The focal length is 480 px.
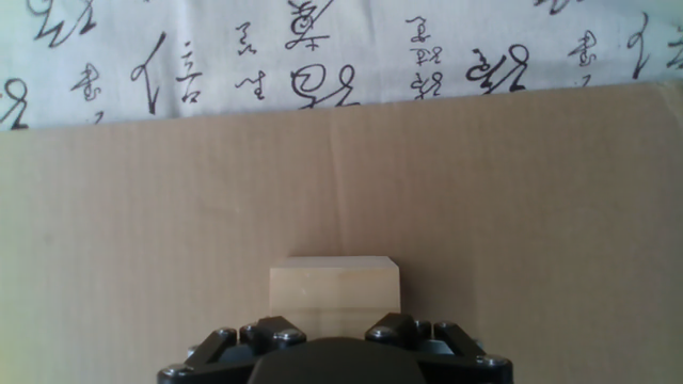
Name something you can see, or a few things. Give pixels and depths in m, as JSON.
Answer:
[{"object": "block", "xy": [333, 287], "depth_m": 0.190}]

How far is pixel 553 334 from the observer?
0.29 meters

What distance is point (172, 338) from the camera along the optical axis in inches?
10.85

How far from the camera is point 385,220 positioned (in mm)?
288

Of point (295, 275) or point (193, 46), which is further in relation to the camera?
point (193, 46)

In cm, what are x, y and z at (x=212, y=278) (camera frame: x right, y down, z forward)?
(-7.6, 5.3, 27.9)

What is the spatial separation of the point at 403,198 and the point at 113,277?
6.83 inches

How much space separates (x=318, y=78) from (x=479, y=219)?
5.12 inches

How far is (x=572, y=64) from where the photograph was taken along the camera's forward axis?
0.994 ft

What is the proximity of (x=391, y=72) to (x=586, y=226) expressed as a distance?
152 millimetres

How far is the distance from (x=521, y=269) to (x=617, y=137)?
0.338 ft

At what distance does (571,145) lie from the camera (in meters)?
0.30

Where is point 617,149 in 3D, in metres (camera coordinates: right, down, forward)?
(0.169, -0.024, 0.300)

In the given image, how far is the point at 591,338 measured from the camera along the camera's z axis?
0.29 meters

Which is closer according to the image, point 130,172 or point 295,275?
point 295,275

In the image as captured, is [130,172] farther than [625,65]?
No

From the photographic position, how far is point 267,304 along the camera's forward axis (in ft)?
0.92

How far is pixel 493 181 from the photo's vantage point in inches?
11.54
